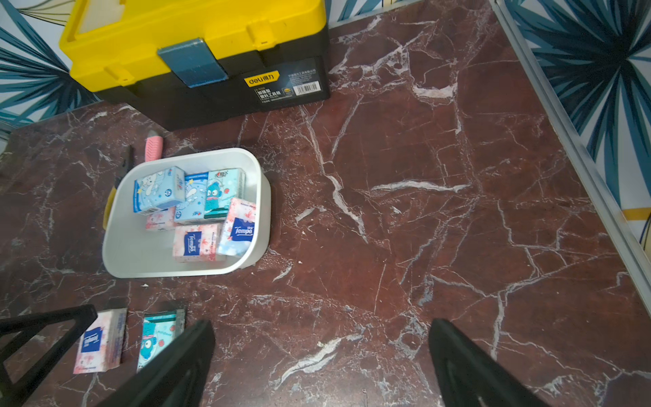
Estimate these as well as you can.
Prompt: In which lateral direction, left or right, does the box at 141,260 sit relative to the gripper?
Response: left

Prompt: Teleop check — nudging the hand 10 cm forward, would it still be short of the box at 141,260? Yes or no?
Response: yes

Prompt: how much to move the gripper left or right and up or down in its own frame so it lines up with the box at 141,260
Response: 28.9 cm to the left / 15.7 cm down

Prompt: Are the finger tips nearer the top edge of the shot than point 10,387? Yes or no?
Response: yes

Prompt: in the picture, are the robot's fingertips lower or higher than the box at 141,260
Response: lower

